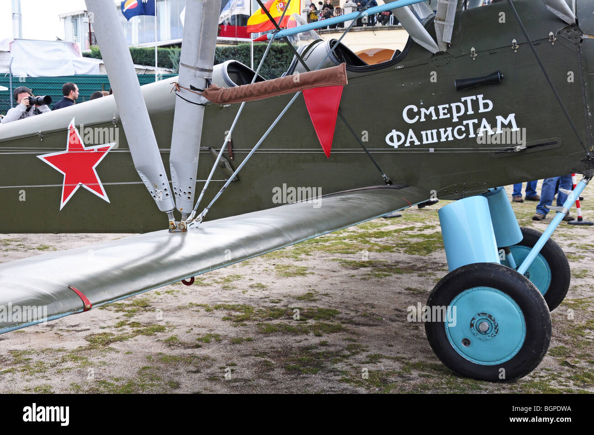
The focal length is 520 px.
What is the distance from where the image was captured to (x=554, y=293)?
13.6 ft

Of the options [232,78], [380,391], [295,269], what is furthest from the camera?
[295,269]

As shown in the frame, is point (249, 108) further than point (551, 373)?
Yes

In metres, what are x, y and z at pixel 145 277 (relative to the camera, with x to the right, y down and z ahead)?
(-0.56, 0.22, 1.92)

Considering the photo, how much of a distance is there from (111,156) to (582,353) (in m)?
3.84

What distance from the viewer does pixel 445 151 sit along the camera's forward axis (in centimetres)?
373

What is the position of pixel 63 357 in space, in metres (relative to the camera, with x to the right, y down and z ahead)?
(-1.53, 0.92, 3.42)

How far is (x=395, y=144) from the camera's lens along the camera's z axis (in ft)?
12.6

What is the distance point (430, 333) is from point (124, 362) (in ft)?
6.30

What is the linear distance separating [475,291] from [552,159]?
121cm

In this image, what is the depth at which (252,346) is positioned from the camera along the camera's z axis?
11.7ft

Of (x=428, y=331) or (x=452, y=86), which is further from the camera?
(x=452, y=86)

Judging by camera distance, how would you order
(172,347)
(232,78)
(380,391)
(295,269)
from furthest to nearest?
1. (295,269)
2. (232,78)
3. (172,347)
4. (380,391)

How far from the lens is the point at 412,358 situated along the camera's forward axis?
334 centimetres

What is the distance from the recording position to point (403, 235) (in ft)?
23.9

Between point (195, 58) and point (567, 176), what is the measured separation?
7.06m

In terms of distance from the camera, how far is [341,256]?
20.1ft

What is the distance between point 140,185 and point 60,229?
875 millimetres

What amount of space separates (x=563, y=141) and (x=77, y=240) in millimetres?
5978

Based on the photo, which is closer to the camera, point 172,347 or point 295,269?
point 172,347

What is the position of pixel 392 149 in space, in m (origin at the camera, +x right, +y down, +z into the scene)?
(0.71, -0.50, 3.86)

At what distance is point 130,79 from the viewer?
8.97 ft
